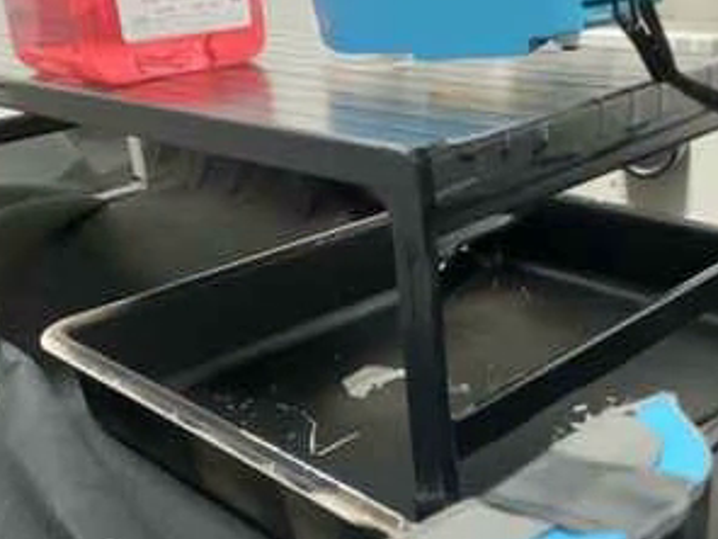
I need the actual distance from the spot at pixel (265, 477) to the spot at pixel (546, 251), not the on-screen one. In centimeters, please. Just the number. 30.9
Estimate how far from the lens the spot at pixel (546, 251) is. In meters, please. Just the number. 0.640
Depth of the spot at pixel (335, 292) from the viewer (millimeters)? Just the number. 592
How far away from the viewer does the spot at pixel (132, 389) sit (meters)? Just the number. 0.448
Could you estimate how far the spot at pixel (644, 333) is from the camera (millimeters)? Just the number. 381
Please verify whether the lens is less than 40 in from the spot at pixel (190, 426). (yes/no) Yes.
